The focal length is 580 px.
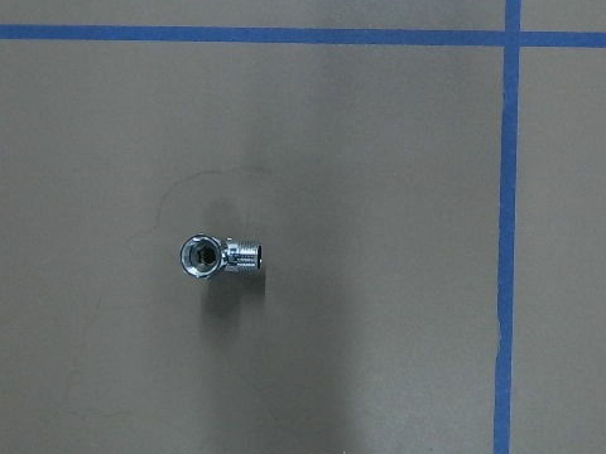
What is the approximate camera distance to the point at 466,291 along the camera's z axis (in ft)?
1.217

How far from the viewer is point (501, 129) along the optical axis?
14.50 inches

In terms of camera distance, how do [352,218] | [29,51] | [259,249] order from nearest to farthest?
1. [259,249]
2. [352,218]
3. [29,51]

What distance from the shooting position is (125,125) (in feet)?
1.311

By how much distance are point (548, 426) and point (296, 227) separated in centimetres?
20.5

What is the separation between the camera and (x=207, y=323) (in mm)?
391

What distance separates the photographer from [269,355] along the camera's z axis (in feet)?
1.267

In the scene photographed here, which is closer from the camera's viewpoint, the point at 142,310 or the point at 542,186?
the point at 542,186

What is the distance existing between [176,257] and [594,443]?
29.3 centimetres

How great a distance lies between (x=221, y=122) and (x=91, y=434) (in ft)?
0.732

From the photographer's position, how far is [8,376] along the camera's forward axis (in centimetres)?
40.7

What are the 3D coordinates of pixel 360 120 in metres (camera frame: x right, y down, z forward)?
(0.038, -0.070, 0.380)

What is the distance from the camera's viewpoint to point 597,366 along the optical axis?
1.182 ft

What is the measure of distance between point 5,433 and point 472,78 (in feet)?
1.275

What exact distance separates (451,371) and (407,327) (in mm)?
39

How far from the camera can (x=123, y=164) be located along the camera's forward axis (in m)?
0.399

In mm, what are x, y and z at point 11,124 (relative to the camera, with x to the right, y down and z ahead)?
(-198, -71, 409)

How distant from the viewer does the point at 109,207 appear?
1.314 feet

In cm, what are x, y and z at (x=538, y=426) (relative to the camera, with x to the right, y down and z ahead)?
(14.9, 12.7, 36.5)

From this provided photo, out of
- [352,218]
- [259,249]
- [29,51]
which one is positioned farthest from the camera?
[29,51]

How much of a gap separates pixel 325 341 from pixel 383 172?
0.117 meters

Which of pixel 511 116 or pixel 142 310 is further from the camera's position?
pixel 142 310

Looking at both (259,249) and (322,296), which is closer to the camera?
(259,249)
